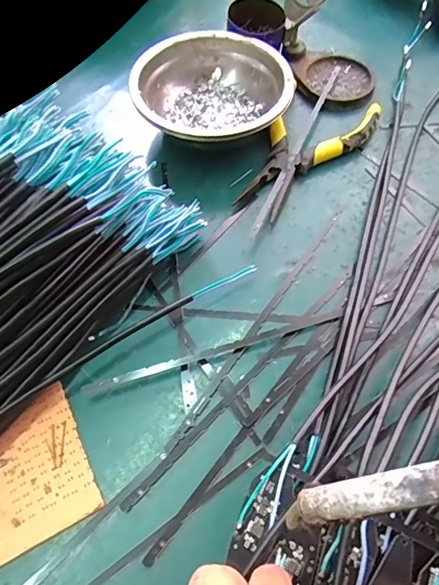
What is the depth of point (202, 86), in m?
0.358
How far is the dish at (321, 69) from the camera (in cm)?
40.6
